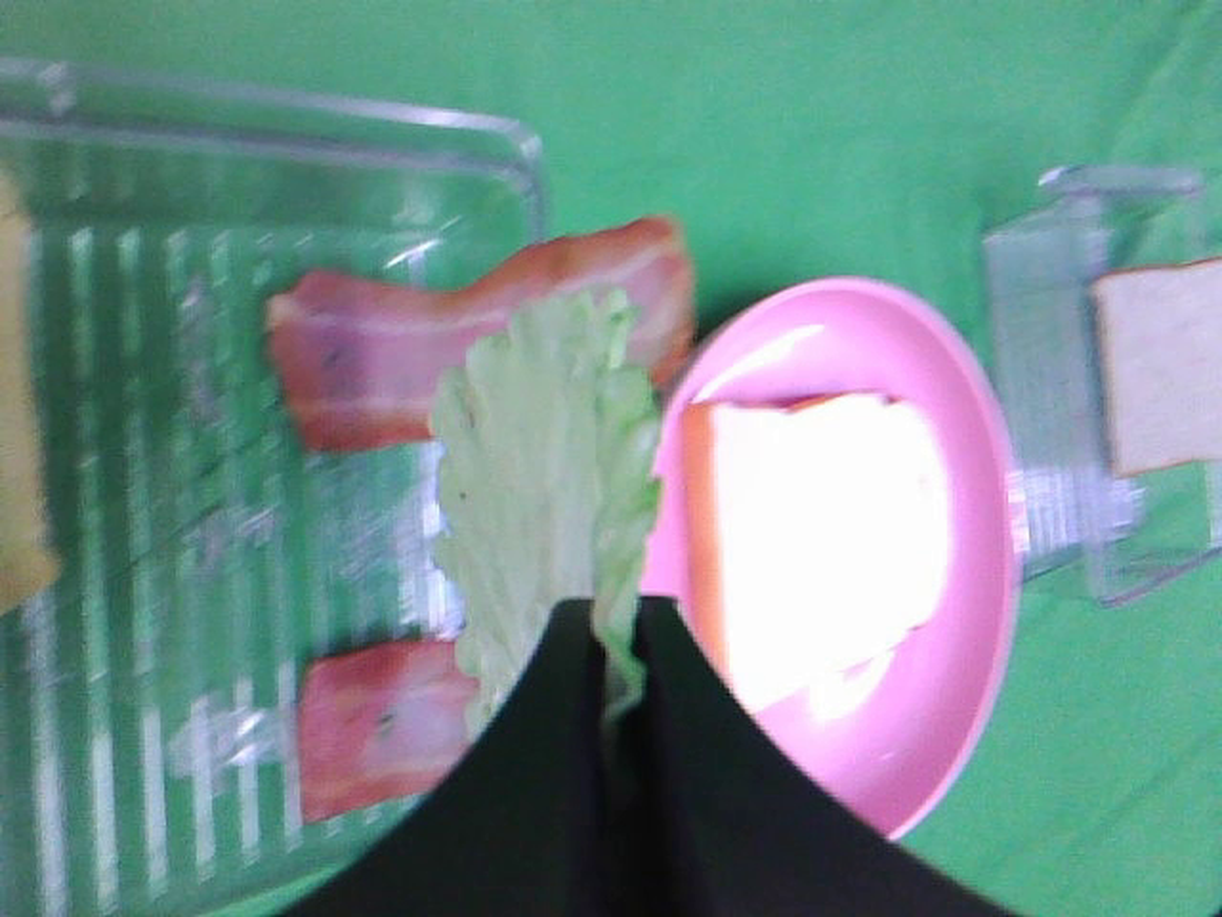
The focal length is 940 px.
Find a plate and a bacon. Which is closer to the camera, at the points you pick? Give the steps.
Plate: at (892, 744), depth: about 38.4 cm
Bacon: at (384, 707), depth: about 26.6 cm
Comparison: 26.6 < 38.4
Closer to the camera: bacon
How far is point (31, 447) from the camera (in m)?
0.23
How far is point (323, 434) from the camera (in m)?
0.26
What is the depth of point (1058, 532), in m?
0.49
